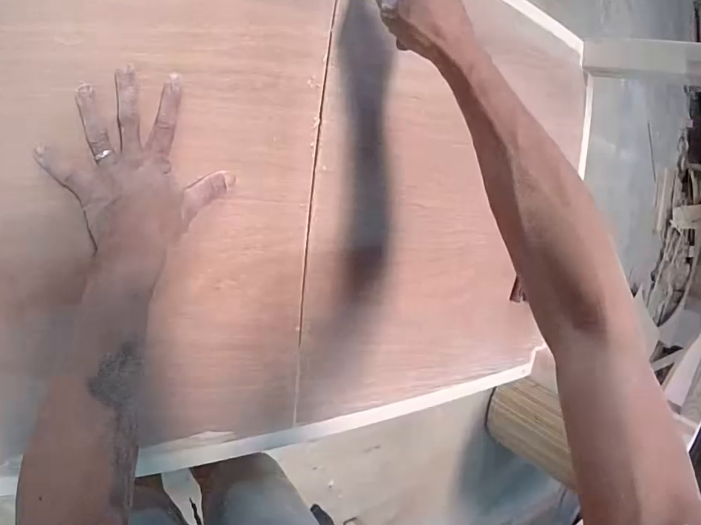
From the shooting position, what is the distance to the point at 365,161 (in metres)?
0.49

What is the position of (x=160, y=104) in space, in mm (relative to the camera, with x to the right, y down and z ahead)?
(-154, -133, 334)

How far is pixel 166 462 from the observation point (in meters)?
0.42

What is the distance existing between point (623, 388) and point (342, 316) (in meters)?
0.35

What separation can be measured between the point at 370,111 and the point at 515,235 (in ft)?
0.80

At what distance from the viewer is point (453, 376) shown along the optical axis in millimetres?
647

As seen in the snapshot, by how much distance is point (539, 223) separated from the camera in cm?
27.4

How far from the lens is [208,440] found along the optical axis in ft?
1.45

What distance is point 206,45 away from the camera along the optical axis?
372 mm

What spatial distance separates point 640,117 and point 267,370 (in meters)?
2.56

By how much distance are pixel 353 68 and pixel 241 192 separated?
0.18 meters

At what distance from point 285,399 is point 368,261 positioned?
18.3 cm

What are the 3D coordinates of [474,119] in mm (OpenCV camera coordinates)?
(92, -109, 322)

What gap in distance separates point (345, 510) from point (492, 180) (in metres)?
1.51

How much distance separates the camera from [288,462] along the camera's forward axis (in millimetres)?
1331

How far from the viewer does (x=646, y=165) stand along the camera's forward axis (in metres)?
2.18

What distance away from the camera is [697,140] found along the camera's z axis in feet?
7.88

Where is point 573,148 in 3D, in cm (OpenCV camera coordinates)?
(38.9, -20.9, 71.3)
